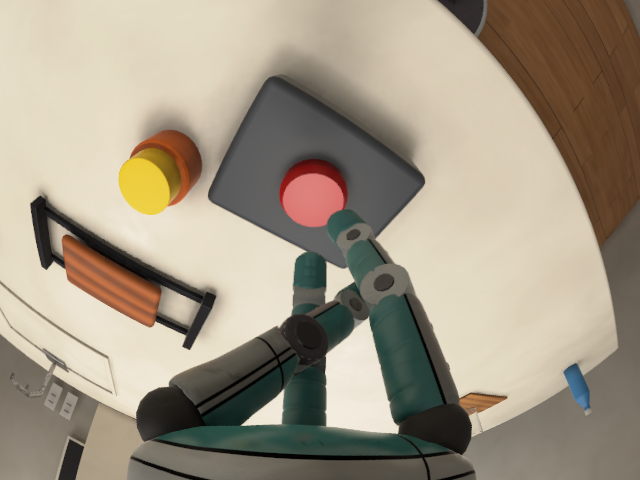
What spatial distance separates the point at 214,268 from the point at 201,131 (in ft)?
0.57

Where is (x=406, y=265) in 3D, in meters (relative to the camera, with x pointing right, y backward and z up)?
(0.107, -0.327, -0.032)

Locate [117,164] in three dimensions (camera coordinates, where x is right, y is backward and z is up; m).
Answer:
(-0.228, -0.242, 0.085)

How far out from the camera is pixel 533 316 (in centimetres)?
41.6

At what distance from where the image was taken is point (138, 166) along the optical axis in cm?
18.6

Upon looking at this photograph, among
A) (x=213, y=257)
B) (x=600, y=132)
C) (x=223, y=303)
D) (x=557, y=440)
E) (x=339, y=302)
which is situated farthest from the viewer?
(x=557, y=440)

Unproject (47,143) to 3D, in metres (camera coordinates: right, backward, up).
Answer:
(-0.353, -0.212, 0.125)

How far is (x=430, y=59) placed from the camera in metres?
0.19

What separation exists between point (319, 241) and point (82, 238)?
0.34 meters

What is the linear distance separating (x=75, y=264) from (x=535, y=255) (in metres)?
0.68

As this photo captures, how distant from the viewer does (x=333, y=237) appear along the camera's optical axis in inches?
4.31

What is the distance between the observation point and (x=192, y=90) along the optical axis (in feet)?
0.67

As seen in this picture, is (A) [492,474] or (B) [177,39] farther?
(A) [492,474]

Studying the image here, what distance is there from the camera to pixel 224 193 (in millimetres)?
214

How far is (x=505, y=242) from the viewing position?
30.5 cm

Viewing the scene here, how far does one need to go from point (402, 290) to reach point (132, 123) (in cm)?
29.1

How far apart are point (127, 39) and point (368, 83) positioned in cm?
23.4

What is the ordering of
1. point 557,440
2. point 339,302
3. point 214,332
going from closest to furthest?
point 339,302 < point 214,332 < point 557,440

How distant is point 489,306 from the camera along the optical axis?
0.39 metres

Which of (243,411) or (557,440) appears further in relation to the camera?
(557,440)

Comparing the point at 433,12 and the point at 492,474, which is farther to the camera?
the point at 492,474

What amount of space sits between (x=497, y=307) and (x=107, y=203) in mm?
603

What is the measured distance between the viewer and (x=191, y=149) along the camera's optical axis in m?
0.23
